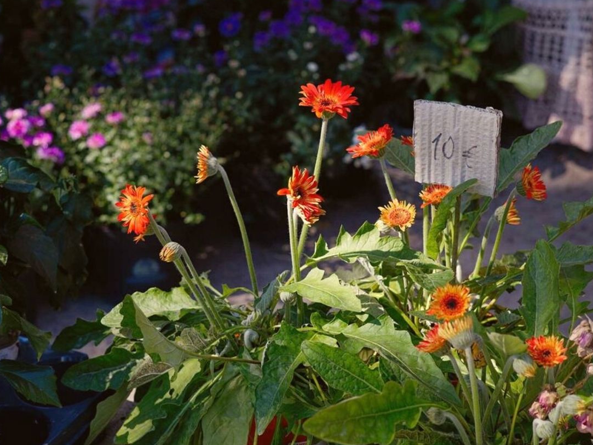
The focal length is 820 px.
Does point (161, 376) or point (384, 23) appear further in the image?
point (384, 23)

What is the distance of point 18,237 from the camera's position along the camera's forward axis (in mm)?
1539

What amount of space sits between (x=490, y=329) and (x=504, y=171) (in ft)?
0.95

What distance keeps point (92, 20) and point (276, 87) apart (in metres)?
1.96

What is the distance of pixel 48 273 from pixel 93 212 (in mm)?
1304

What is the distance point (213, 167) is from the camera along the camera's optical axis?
1.30 m

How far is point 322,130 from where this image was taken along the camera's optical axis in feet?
4.31

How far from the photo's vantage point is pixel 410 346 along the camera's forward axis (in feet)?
3.86

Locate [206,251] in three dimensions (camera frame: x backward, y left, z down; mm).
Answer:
(-3230, 352, 113)

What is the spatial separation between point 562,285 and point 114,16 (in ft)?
10.3

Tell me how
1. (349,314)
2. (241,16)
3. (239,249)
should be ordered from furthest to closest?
(241,16) → (239,249) → (349,314)

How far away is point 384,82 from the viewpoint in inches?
150

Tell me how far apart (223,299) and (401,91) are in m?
2.60

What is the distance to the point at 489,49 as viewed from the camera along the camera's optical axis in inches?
153

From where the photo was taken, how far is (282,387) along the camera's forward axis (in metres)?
1.17

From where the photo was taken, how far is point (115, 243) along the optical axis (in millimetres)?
2814

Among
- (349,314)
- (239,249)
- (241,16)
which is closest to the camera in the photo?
(349,314)

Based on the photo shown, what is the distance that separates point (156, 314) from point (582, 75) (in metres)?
2.85

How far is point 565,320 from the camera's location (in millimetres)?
1376

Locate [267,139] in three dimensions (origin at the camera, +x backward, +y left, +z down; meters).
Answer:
(-3.46, 0.12, -0.35)

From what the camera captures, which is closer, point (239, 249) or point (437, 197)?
point (437, 197)

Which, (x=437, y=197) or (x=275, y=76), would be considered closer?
(x=437, y=197)

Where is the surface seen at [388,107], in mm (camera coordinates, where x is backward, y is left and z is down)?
(-3830, -429, -534)
